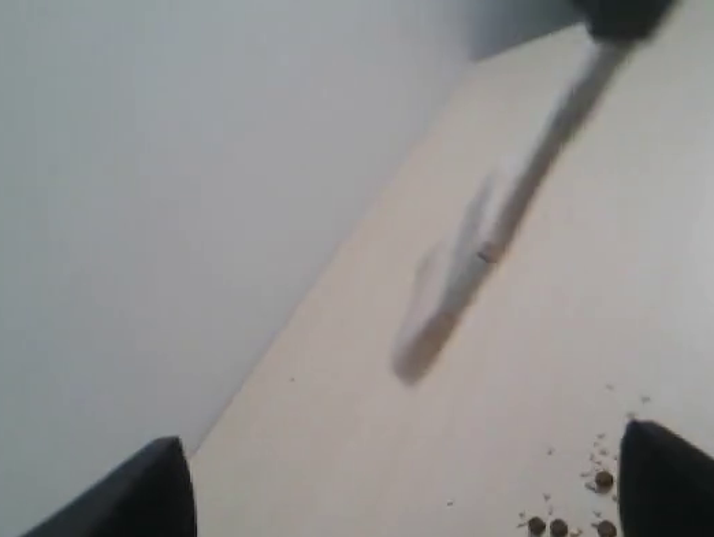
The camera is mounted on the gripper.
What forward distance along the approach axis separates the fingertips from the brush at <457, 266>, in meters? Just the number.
0.394
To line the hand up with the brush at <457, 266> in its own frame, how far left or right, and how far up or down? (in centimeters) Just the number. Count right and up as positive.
[4.6, -8.7]
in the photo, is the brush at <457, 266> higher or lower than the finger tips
higher
